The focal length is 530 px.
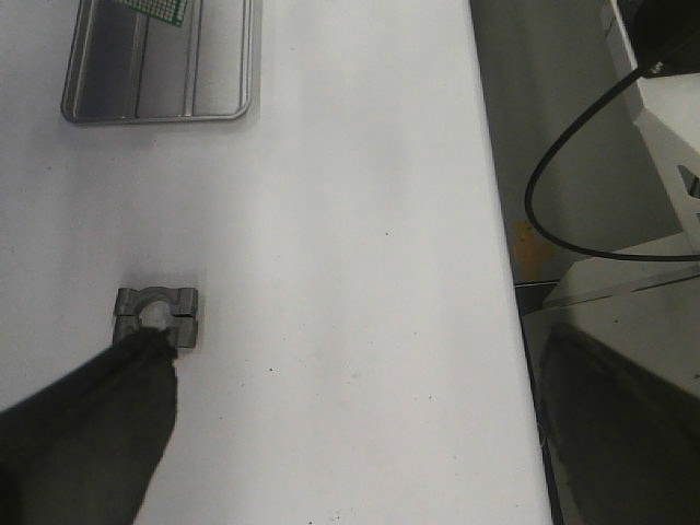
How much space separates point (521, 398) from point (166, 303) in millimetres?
238

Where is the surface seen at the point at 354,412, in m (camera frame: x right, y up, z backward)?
(0.003, -0.110, -0.340)

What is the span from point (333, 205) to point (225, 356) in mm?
128

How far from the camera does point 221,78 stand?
425 mm

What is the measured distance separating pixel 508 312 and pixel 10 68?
0.428 m

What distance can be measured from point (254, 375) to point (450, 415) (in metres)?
0.127

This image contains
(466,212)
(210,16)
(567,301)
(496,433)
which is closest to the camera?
(496,433)

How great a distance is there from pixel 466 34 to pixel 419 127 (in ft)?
0.313

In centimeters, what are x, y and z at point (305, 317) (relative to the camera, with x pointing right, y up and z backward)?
(-3.0, -5.4, -36.1)

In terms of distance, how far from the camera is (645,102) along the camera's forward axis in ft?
1.262

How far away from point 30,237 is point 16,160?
66 millimetres

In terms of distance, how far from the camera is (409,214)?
0.384 meters

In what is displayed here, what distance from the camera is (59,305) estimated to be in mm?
367

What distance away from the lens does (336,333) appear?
35.7 cm

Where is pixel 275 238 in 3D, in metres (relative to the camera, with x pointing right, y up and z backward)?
(-0.054, -0.001, -0.381)

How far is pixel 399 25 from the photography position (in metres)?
0.443

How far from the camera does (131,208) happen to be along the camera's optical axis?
39.1cm

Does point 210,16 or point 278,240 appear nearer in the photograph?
point 278,240

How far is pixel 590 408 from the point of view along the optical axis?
8.9 centimetres

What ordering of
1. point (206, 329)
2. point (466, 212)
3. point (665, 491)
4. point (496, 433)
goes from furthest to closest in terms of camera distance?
point (466, 212) > point (206, 329) > point (496, 433) > point (665, 491)

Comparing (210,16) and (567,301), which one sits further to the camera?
(567,301)

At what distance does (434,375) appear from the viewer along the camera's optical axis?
1.135ft

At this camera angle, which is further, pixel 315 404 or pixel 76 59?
pixel 76 59
